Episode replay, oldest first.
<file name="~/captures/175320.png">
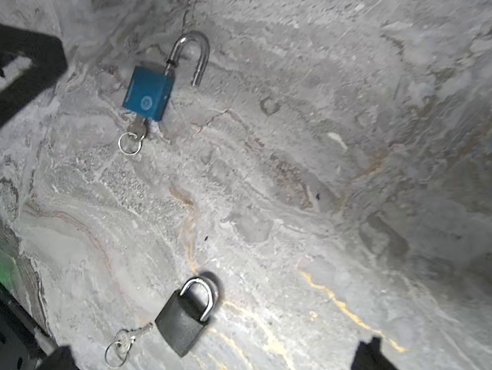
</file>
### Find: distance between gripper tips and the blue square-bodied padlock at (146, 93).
about 8.3 inches

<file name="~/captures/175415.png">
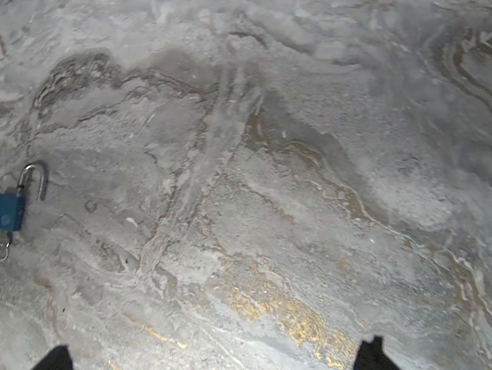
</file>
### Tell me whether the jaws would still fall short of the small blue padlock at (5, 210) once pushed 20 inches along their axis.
no

